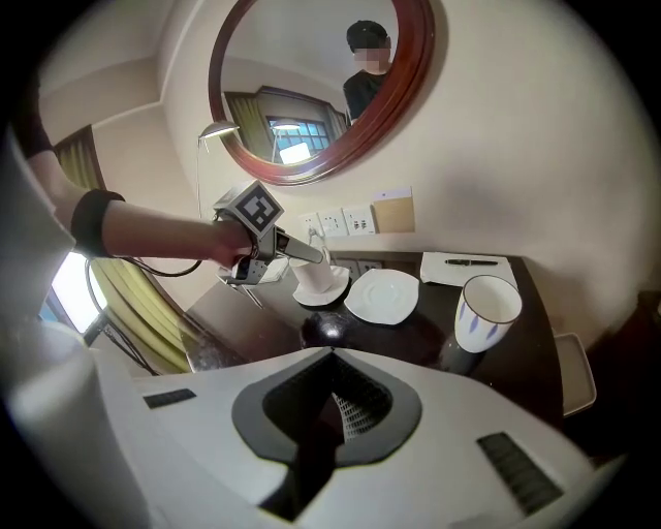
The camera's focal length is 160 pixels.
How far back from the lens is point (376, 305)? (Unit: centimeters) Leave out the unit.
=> 29.4
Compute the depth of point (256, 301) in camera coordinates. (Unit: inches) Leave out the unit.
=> 17.7
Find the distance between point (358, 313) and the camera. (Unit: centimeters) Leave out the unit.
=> 28.9
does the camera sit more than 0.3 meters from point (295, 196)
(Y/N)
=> Y
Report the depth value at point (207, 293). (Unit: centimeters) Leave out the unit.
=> 62.8
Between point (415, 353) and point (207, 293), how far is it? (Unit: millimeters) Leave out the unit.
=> 847
